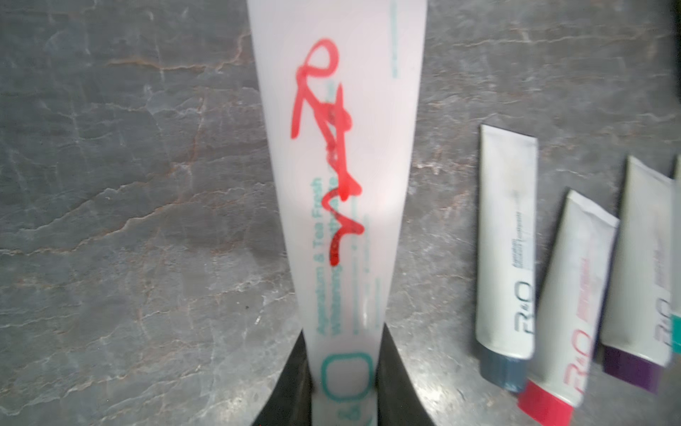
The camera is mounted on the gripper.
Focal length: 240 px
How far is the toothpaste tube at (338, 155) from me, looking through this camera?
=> About 6.5cm.
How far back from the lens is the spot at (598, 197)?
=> About 20.1cm.
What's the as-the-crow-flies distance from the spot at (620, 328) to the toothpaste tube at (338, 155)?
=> About 25.8cm.
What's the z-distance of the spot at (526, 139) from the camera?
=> About 19.0cm.
